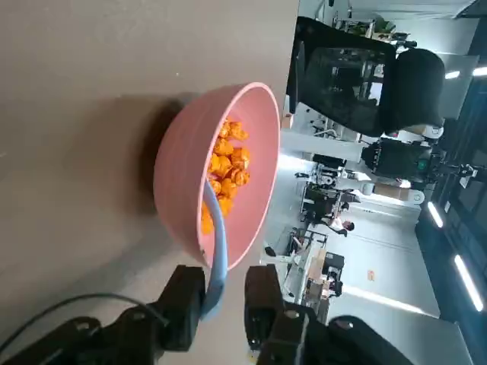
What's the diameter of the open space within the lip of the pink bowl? About 5.1 in
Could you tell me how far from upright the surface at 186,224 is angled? About 17 deg
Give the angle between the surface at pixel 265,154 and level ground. About 78 deg
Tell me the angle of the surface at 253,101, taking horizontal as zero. About 69 deg
